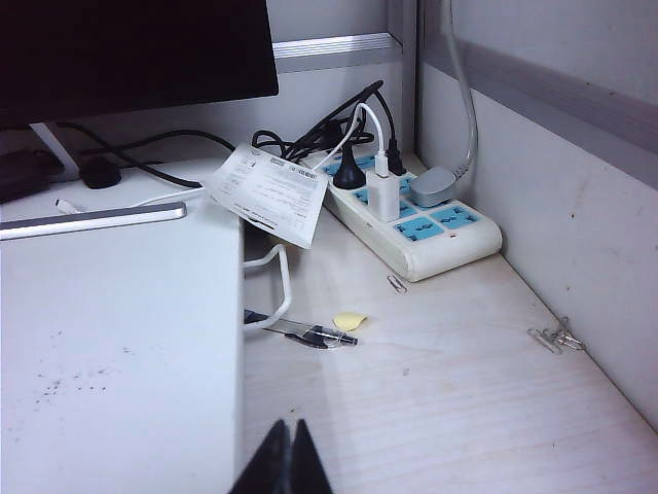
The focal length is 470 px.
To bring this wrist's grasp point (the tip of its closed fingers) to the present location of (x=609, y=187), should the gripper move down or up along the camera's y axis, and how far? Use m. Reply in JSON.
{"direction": "up", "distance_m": 0.072}

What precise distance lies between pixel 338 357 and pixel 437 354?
0.070 metres

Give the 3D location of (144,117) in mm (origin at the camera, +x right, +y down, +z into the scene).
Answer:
(-233, -156, 574)

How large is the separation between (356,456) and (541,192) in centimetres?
23.1

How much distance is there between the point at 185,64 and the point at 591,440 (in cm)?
41.2

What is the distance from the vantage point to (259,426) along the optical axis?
0.290 meters

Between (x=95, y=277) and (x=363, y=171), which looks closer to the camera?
(x=95, y=277)

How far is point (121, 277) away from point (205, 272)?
0.199 feet

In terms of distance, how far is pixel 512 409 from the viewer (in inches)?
11.35

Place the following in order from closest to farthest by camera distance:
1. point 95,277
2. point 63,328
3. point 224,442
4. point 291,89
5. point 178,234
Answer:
1. point 224,442
2. point 63,328
3. point 95,277
4. point 178,234
5. point 291,89

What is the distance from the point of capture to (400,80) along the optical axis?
611 mm

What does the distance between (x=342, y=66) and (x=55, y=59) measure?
321 millimetres

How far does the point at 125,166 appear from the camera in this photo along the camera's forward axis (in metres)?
0.531

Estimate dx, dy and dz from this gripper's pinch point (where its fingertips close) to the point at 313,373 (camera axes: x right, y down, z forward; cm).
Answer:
(-0.6, 5.1, 22.9)

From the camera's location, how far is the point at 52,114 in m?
0.420

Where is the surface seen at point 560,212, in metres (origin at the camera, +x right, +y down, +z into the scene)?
(0.161, -0.023, 0.334)

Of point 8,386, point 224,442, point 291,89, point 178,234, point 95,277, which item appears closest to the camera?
point 224,442

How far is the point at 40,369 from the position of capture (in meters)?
0.261

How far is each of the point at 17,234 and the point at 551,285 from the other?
17.37 inches

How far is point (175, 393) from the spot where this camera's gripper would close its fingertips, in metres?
0.165

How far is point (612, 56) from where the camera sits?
0.862 ft

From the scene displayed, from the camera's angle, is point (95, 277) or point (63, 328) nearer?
point (63, 328)

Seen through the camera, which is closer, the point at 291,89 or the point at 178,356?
the point at 178,356

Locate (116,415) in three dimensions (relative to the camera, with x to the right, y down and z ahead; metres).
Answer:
(-0.107, 0.083, 0.230)

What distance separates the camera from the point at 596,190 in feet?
0.962

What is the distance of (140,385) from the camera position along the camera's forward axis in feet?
0.808

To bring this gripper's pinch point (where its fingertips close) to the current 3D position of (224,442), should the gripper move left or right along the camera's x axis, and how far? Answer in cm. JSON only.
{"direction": "left", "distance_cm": 4.1}
